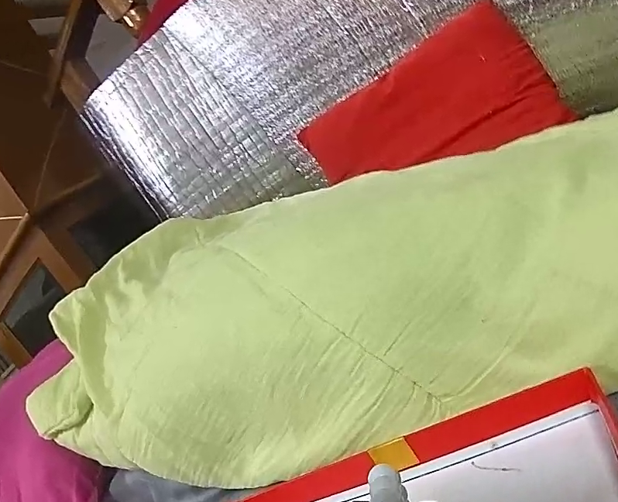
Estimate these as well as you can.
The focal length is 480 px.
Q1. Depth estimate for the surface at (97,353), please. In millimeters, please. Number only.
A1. 433

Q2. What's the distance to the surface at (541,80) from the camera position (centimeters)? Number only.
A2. 64.5

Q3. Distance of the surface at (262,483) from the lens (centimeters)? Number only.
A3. 35.0

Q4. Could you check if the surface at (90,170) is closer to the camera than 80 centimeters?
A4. No.

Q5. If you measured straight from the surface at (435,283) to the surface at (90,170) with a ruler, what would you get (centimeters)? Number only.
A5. 96.0

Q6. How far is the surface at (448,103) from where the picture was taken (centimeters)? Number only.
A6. 70.9

